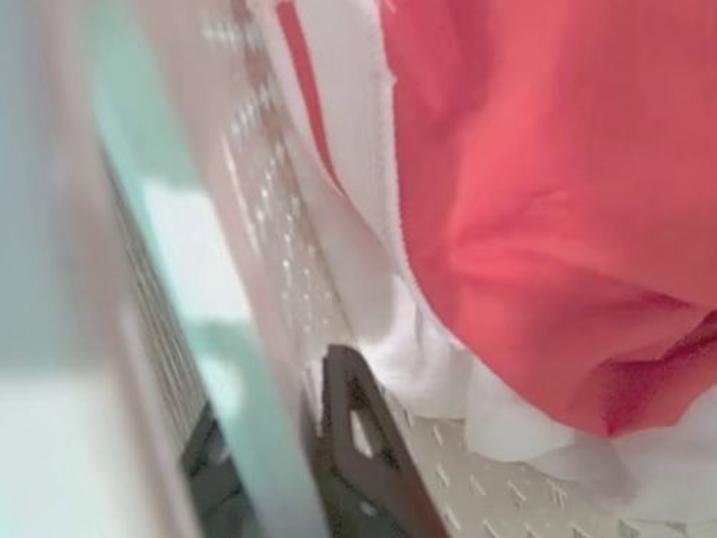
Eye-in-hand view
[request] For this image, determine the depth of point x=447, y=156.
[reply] 13.0 centimetres.
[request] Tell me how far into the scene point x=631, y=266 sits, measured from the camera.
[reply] 14.0 centimetres.
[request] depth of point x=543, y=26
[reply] 12.6 centimetres.
